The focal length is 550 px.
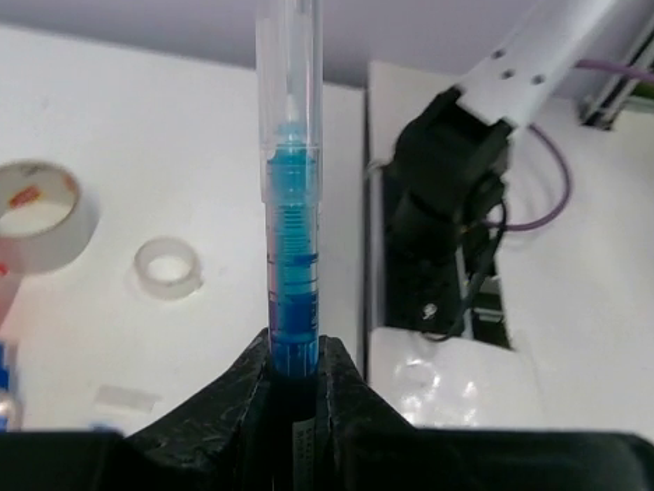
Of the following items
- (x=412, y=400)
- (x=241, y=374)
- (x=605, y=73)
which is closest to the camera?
(x=241, y=374)

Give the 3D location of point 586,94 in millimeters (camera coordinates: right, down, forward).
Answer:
(337, -195, 727)

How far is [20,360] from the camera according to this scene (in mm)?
390

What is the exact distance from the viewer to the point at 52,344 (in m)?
0.402

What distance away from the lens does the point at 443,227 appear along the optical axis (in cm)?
46.0

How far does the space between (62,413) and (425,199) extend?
0.311 metres

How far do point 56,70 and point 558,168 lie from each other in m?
0.579

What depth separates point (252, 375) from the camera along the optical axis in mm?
108

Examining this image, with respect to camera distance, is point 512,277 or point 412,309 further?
point 512,277

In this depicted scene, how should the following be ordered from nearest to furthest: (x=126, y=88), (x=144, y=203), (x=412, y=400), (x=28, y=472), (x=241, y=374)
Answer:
(x=28, y=472)
(x=241, y=374)
(x=412, y=400)
(x=144, y=203)
(x=126, y=88)

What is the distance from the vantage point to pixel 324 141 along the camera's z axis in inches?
24.17

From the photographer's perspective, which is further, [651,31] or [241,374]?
[651,31]

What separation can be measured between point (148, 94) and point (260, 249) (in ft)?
0.803

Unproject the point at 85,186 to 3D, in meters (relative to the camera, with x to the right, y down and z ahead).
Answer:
(-0.223, -0.054, 0.509)

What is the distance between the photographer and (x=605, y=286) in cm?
54.7

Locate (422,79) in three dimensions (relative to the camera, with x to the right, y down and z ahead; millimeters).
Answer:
(121, -209, 709)

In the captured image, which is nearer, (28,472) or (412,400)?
(28,472)

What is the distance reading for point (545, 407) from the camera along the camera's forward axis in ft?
1.462

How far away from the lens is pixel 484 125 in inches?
15.97

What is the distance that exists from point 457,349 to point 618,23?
45.3 cm

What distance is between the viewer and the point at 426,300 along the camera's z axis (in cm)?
47.5

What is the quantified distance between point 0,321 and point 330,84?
0.451 m

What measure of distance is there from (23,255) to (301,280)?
15.69 inches
